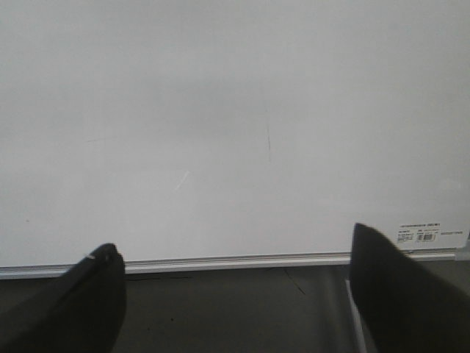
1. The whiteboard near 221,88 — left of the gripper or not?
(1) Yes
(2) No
(1) Yes
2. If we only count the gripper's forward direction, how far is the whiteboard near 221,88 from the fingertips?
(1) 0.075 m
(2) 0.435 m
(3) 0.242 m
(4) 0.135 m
(3) 0.242 m
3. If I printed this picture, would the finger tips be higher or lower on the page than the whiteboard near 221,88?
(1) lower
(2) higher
(1) lower
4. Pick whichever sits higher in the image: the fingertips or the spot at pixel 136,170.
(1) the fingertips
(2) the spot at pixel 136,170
(2) the spot at pixel 136,170
